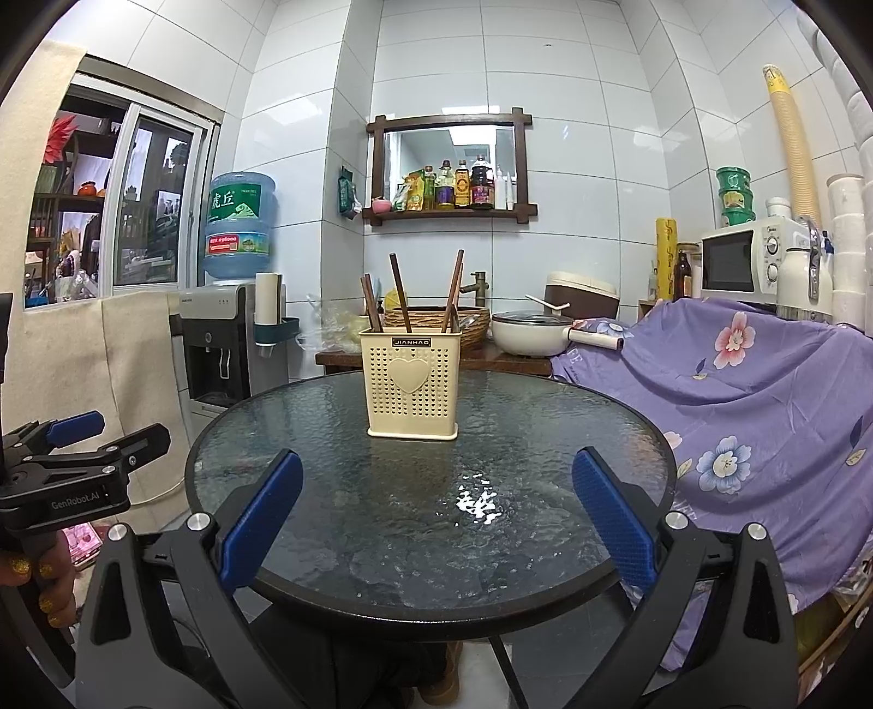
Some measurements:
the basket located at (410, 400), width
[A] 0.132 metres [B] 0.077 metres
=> A
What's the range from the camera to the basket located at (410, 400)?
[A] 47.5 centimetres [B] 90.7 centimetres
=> A
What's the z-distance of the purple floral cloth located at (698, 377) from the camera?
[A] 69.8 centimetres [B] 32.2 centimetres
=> A
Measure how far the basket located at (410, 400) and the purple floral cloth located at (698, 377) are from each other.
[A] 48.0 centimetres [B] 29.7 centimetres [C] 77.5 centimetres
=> C
